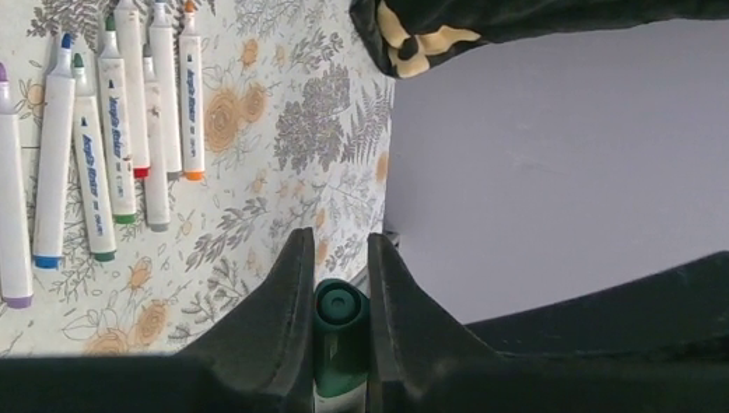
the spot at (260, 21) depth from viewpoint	0.433 m
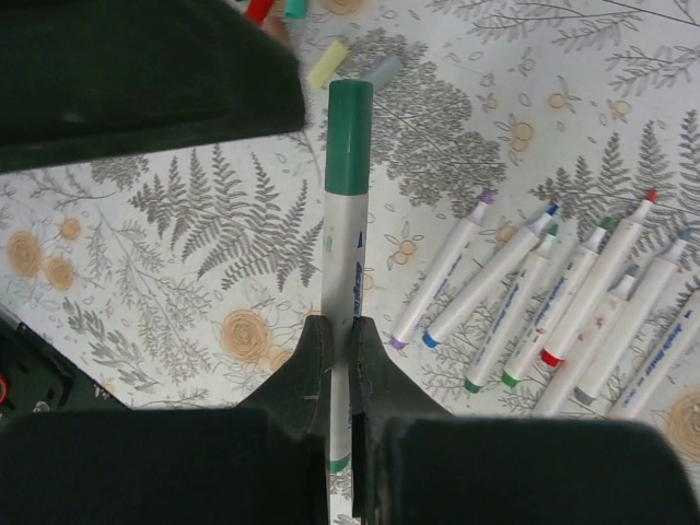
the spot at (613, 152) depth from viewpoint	0.263 m
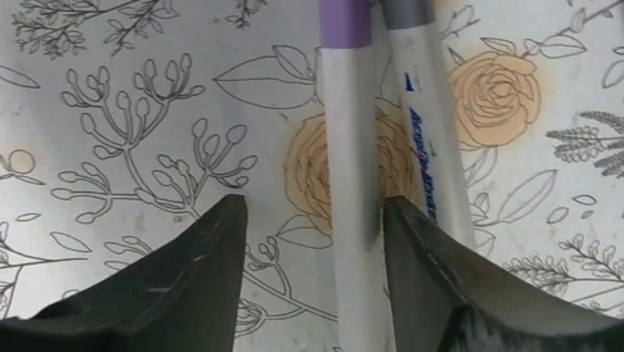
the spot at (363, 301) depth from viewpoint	0.153 m
